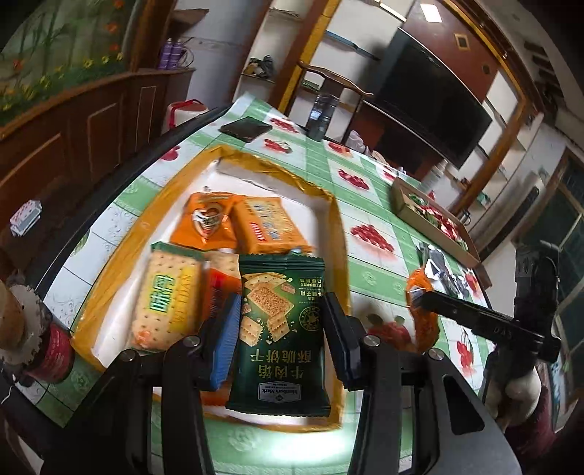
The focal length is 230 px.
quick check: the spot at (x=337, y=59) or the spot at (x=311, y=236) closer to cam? spot at (x=311, y=236)
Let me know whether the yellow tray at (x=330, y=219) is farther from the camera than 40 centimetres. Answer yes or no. no
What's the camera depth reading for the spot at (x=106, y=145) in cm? 87.0
